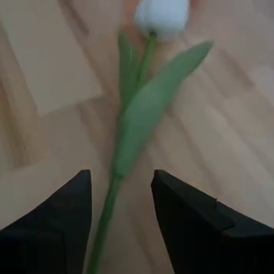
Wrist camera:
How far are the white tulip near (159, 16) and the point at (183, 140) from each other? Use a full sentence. The distance of the white tulip near (159, 16) from the point at (183, 140) is about 80 millimeters.
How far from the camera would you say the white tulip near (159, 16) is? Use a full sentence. In camera coordinates, the white tulip near (159, 16) has a depth of 158 millimeters.
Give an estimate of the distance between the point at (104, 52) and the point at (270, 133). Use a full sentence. A string stretched from the point at (104, 52) to the point at (270, 133) would measure 112 millimeters.
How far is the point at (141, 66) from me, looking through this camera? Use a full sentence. The estimated depth of the point at (141, 66) from the camera is 159 millimeters.
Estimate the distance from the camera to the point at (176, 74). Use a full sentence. The z-distance from the camera to the point at (176, 74) is 160 millimeters.
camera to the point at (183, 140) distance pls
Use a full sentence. The range from the camera to the point at (183, 140) is 142 millimeters.
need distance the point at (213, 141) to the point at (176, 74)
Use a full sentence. As the crow flies, the point at (213, 141) to the point at (176, 74) is 48 millimeters.
